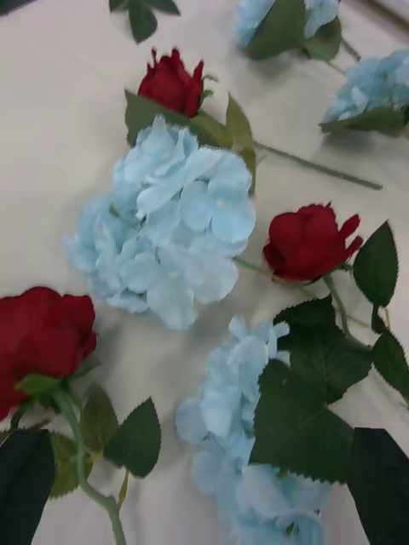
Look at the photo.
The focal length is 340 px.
Operator: For this image, determine the depth of the spot at (x=25, y=425). [inches]
Robot: 9.1 inches
Operator: What distance is the spot at (x=326, y=307) from the camera at, in inches?
Robot: 12.5 inches
Operator: what is distance of the spot at (x=194, y=77) to the camera
[inches]
Robot: 13.4 inches
